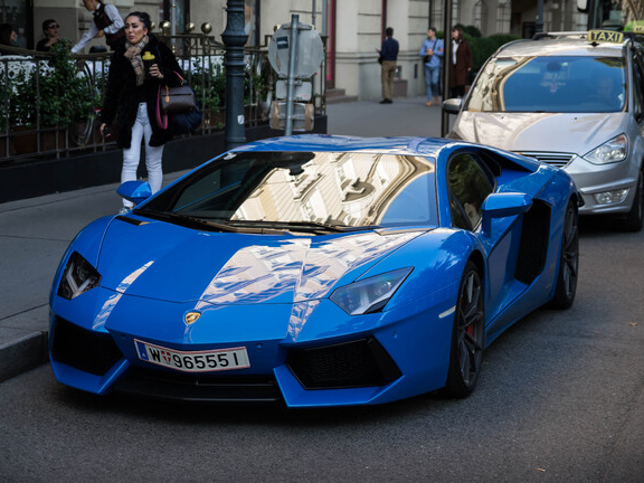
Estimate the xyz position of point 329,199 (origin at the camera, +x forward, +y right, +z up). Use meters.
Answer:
(5.93, 0.04, 0.22)

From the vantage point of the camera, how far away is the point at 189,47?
15.4m

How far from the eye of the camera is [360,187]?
601 cm

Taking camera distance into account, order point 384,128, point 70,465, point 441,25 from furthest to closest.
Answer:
point 441,25
point 384,128
point 70,465

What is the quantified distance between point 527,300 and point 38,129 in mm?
6739

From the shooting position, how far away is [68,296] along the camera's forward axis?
17.5ft

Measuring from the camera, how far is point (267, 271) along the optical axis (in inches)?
206

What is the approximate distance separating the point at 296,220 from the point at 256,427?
3.94 feet

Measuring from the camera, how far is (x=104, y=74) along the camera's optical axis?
13.1 metres

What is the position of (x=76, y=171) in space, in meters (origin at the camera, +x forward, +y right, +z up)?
(12.45, -2.65, 0.75)

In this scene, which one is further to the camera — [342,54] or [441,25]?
[441,25]

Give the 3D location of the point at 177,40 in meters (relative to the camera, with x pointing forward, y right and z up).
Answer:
(15.84, -1.99, 2.76)

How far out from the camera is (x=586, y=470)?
4.59m

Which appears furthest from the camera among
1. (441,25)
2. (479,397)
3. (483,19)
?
(483,19)

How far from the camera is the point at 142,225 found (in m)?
5.90

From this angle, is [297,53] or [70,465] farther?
[297,53]

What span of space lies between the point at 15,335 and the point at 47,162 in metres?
6.04

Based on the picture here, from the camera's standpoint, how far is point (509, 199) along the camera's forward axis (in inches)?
238

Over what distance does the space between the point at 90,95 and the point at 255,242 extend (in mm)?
7756

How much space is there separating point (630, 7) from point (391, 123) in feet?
20.0

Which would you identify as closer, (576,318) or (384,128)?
(576,318)

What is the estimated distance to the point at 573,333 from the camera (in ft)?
23.1

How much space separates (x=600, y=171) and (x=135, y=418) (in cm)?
641
